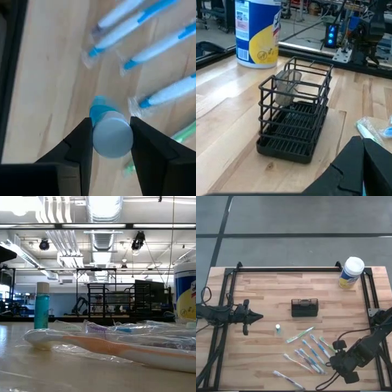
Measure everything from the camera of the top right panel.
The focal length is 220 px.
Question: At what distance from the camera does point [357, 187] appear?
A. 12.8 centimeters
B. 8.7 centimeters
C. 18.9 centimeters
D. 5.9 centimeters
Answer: D

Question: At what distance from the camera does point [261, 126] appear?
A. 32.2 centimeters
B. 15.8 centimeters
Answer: A

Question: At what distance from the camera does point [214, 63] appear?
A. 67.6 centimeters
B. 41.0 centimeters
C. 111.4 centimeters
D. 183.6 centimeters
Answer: A

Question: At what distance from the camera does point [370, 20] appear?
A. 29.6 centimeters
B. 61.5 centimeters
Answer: B

